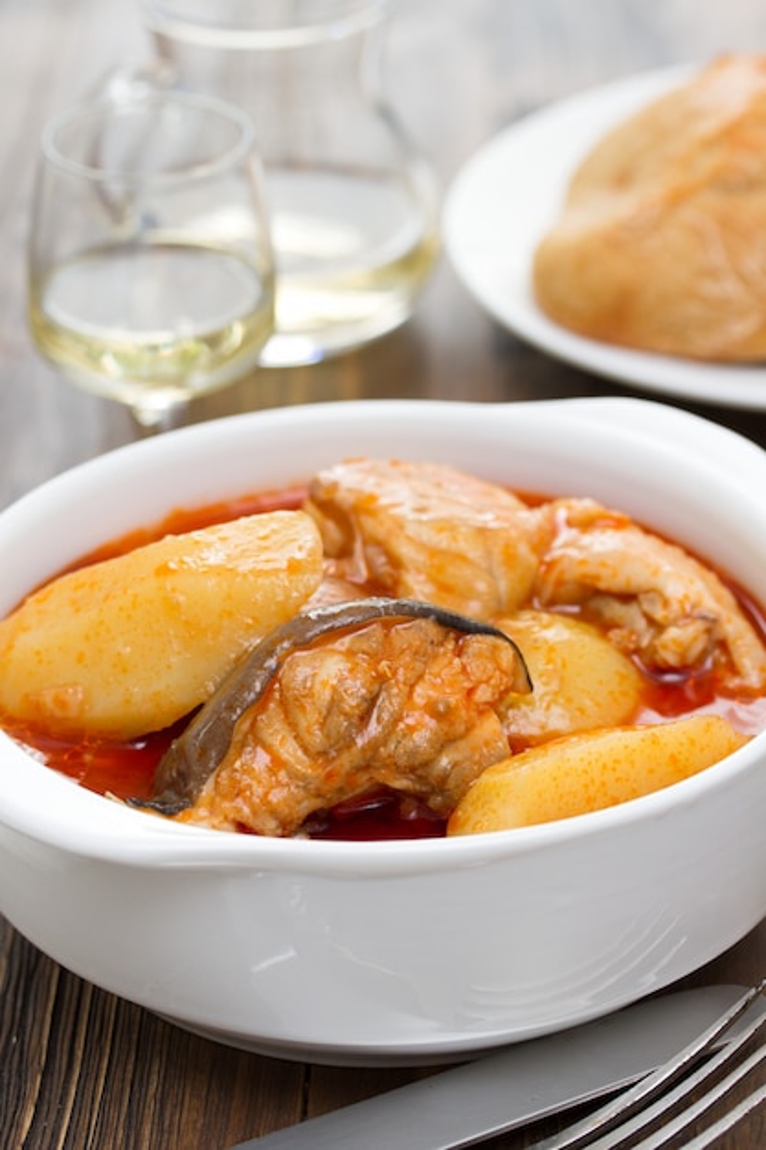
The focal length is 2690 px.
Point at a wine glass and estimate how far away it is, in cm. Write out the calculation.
Position in the image: (151, 250)
Edge pixels: (144, 85), (155, 430)
Size in pixels = √((155 - 144)² + (430 - 85)²) = 345 px
Actual size ≈ 9.3 cm
Distance = focal length · actual size / size in pixels = 2690 · 9.3 / 345 = 72.5 cm
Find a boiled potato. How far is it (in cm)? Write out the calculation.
Position in the image: (592, 774)
Edge pixels: (452, 814), (746, 737)
Size in pixels = √((746 - 452)² + (814 - 737)²) = 304 px
Actual size ≈ 5.7 cm
Distance = focal length · actual size / size in pixels = 2690 · 5.7 / 304 = 50.4 cm
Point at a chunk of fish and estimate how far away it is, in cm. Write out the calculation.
Position in the image: (344, 717)
Edge pixels: (157, 787), (520, 658)
Size in pixels = √((520 - 157)² + (787 - 658)²) = 385 px
Actual size ≈ 7.3 cm
Distance = focal length · actual size / size in pixels = 2690 · 7.3 / 385 = 51.0 cm
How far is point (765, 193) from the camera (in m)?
0.742
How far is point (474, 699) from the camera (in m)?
0.513
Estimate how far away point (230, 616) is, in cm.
52.4
